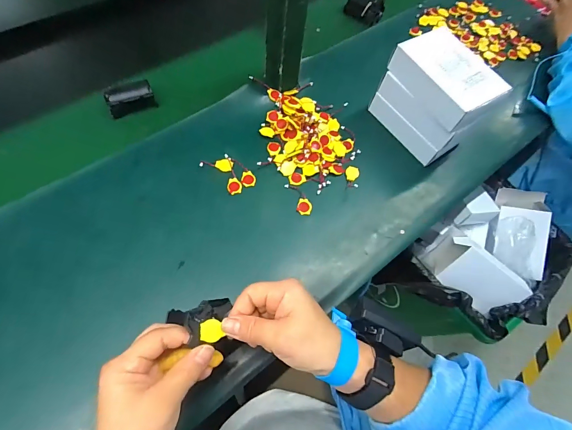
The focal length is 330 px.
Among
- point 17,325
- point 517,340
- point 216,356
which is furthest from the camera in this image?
point 517,340

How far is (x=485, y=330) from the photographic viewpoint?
0.557 meters

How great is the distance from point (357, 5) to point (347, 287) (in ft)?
1.881

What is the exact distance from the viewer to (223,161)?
1.566 feet

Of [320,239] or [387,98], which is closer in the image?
[320,239]

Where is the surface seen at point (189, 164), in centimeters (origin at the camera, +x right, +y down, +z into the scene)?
(-13.8, -7.2, 46.5)

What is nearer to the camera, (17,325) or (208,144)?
(17,325)

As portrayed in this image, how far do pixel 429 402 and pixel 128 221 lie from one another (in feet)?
1.305

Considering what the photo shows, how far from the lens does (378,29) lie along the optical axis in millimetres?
638

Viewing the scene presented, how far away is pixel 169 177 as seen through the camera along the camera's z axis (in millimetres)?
455

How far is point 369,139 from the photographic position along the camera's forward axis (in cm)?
53.0

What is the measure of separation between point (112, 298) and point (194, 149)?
0.225 m

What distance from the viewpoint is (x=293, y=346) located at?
27.8 cm

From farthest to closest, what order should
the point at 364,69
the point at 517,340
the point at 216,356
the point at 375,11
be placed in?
1. the point at 517,340
2. the point at 375,11
3. the point at 364,69
4. the point at 216,356

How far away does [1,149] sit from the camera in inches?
18.03

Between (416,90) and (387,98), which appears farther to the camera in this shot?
(387,98)

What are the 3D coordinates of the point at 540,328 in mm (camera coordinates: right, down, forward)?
(901, 402, 1154)

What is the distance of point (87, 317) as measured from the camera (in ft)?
1.279

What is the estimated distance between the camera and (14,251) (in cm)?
40.1

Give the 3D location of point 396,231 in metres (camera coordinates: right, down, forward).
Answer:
(0.156, 0.023, 0.462)

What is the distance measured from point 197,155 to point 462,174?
0.410m

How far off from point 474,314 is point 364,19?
600 mm

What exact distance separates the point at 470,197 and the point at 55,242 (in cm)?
69.0
